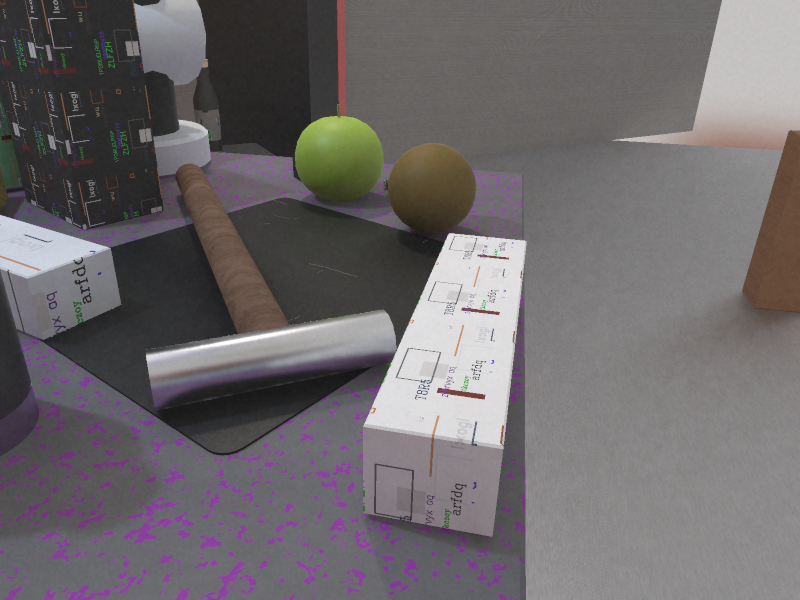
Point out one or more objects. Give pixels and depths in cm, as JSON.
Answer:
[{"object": "ball", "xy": [432, 188], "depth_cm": 44.4}, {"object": "hammer", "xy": [263, 323], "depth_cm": 29.7}]

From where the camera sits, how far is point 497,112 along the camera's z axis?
13.298ft

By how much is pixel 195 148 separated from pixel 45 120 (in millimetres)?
176

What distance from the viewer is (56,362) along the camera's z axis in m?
0.31

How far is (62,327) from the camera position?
33.4cm

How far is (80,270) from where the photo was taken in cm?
33.5

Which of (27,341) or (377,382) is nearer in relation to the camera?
(377,382)

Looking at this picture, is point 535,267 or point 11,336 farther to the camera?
point 535,267

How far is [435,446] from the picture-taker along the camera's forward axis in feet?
0.67

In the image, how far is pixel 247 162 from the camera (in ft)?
2.20

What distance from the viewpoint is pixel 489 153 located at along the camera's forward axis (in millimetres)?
4152

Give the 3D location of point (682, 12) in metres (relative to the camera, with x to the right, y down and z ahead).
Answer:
(2.010, -2.046, 4.499)

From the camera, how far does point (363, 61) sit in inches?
136.83

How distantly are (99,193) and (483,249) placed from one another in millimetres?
304

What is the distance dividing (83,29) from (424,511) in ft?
1.33

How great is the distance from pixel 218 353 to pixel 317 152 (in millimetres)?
281

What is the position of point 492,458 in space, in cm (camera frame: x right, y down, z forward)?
(3.0, 5.1, 20.2)

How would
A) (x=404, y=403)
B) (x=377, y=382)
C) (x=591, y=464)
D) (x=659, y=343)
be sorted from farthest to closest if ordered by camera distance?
(x=659, y=343), (x=591, y=464), (x=377, y=382), (x=404, y=403)
